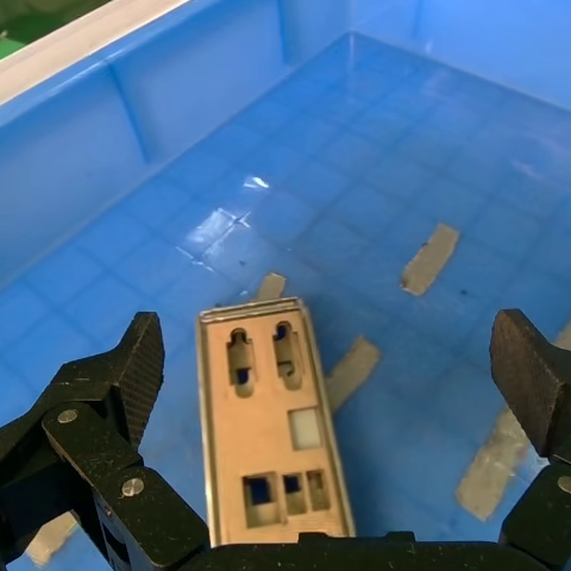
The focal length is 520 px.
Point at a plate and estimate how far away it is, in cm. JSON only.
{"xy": [273, 439], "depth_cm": 19.3}
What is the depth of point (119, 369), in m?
0.122
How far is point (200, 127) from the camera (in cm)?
32.3
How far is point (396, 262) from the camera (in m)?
0.261
